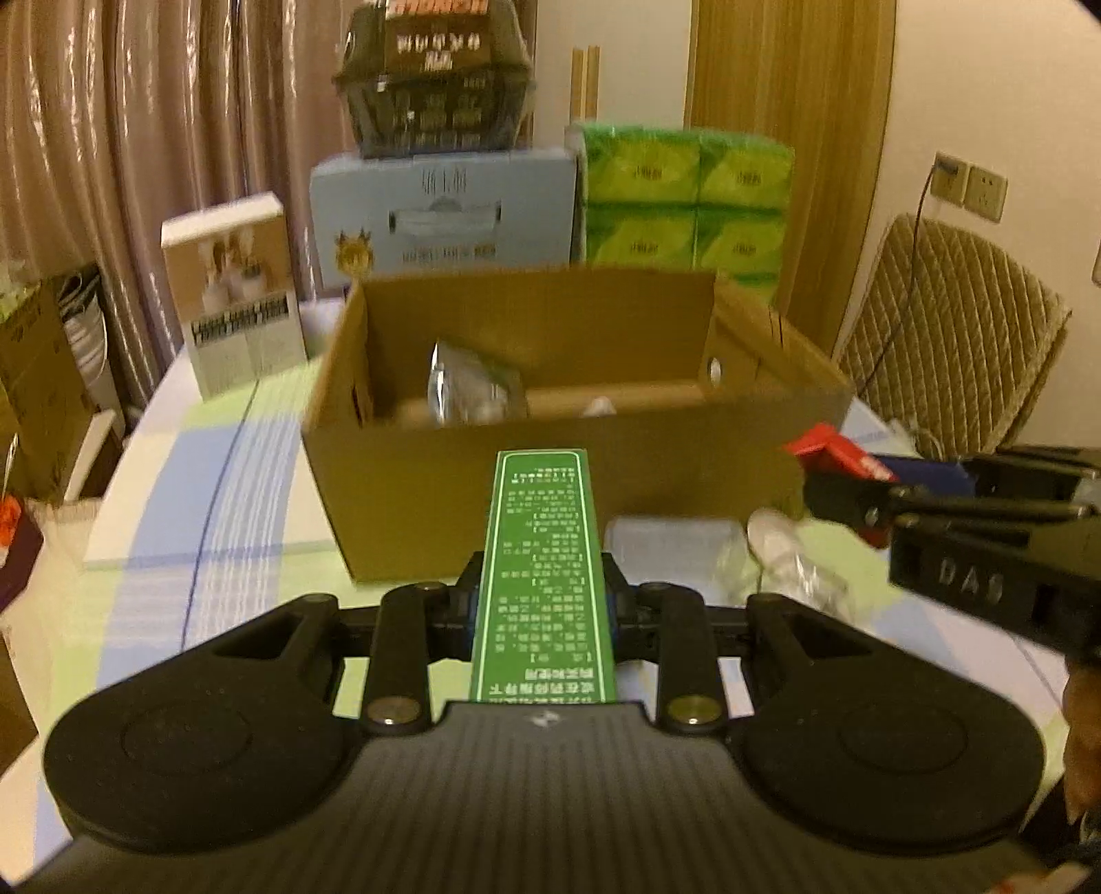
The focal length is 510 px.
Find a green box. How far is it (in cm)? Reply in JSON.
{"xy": [541, 637], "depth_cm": 10.0}
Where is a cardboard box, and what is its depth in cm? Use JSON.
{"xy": [674, 346], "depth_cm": 49.3}
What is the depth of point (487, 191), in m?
0.472
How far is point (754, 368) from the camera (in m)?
0.411
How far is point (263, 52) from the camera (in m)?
0.922
